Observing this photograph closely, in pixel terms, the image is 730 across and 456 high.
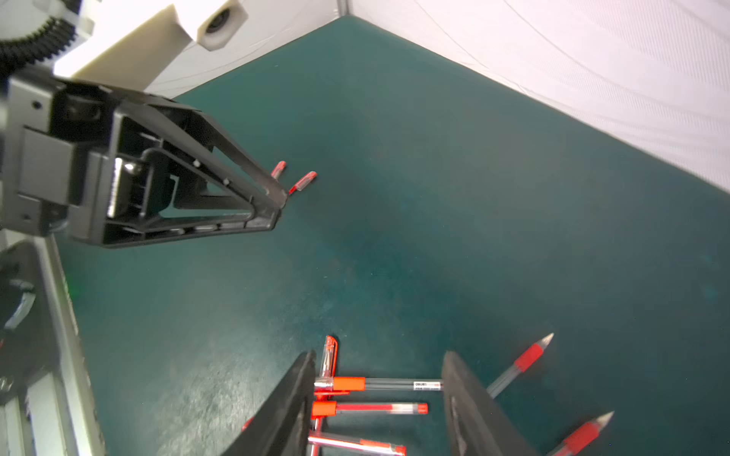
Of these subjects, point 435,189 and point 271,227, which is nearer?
point 271,227

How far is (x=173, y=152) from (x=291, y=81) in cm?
48.4

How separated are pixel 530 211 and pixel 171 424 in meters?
0.473

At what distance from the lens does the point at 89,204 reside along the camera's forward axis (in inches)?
4.94

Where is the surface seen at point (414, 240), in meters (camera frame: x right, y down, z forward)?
(0.057, 0.022, 0.340)

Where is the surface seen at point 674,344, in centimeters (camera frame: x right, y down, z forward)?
(31.8, 12.0, 26.9)

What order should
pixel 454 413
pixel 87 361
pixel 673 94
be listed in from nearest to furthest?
pixel 454 413 → pixel 87 361 → pixel 673 94

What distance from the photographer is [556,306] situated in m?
0.292

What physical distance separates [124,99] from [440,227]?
317 mm

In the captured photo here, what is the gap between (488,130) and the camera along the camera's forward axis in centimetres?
44.9

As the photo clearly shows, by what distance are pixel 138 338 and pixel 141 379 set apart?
43mm

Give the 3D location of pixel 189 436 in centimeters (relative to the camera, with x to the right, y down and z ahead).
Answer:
(-17.2, 18.7, 23.9)

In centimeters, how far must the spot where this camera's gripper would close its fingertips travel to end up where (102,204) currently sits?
14.9

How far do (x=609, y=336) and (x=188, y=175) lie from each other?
0.409m

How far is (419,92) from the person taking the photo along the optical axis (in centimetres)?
51.4

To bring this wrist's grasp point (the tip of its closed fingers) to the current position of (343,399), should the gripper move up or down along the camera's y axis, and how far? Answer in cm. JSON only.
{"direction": "down", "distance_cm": 11.1}

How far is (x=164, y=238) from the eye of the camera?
141 millimetres

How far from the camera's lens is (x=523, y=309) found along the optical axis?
0.958ft

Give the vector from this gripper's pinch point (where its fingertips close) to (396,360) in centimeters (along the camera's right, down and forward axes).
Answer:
(2.5, 8.4, 17.3)

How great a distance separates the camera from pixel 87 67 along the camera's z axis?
0.405 ft

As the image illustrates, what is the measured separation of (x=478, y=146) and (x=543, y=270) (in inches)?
8.29

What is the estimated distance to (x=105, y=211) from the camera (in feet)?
0.413

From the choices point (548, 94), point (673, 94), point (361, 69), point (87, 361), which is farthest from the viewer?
point (361, 69)

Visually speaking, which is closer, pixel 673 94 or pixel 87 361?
pixel 87 361

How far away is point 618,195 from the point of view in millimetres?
370

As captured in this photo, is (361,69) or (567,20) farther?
(361,69)

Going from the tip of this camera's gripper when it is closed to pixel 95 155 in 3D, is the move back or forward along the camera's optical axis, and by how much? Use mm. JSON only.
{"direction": "forward", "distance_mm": 29}
